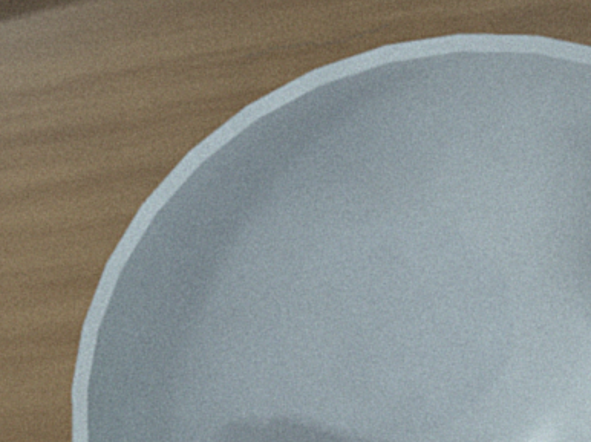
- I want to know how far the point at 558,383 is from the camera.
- 8.2 in
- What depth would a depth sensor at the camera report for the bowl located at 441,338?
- 8.1 in
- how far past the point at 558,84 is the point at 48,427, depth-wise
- 2.0 in
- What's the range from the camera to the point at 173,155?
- 7.5 in
